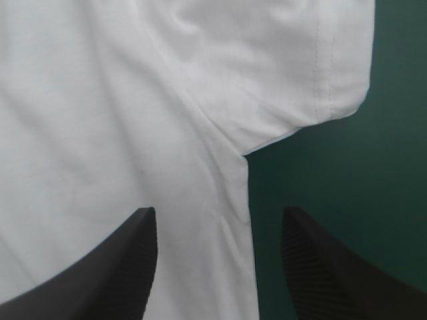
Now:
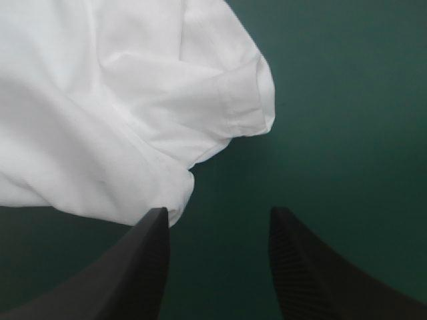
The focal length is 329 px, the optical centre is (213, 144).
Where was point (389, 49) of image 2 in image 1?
out of view
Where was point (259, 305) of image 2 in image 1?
out of view
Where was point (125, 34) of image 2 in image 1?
out of view
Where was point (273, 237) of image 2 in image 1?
on the gripper
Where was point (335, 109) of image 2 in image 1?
out of view
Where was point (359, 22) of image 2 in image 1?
out of view
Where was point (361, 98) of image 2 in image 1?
out of view
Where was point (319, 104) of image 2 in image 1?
out of view
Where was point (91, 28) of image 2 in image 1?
out of view
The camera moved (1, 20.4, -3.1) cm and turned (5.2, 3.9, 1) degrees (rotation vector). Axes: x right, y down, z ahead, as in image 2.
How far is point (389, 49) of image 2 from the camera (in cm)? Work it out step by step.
In image 1: out of view, so can't triangulate
Estimated depth ≈ 21.6 cm
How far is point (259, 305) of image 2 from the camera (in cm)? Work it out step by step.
In image 1: out of view, so can't triangulate
Estimated depth ≈ 23.6 cm
